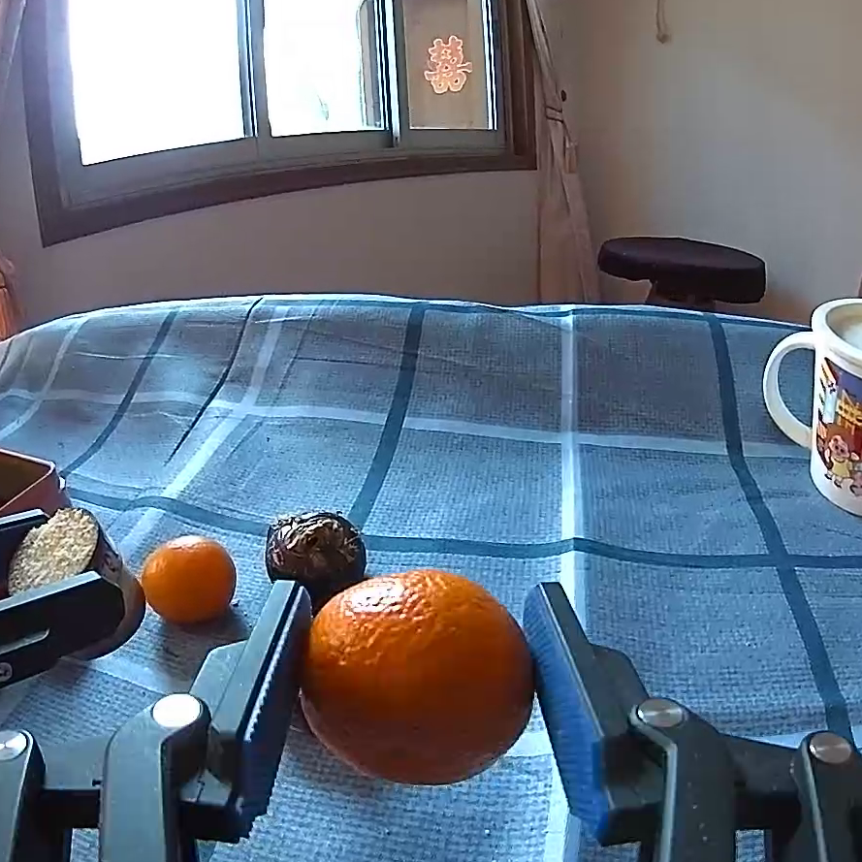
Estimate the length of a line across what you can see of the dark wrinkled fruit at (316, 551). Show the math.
Physical span ~ 4.0 cm
Edges: (274, 580), (353, 526)
Span in pixels = sqrt((353 - 274)**2 + (580 - 526)**2) = 96 px
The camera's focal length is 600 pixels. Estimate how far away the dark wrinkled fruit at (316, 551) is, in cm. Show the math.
Depth = focal length * physical span / span in pixels = 600 * 4.0 / 96 = 25.0 cm
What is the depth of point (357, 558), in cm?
24.3
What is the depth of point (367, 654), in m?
0.10
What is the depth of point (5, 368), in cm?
47.9
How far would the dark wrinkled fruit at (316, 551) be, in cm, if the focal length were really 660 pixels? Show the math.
Depth = focal length * physical span / span in pixels = 660 * 4.0 / 96 = 27.5 cm
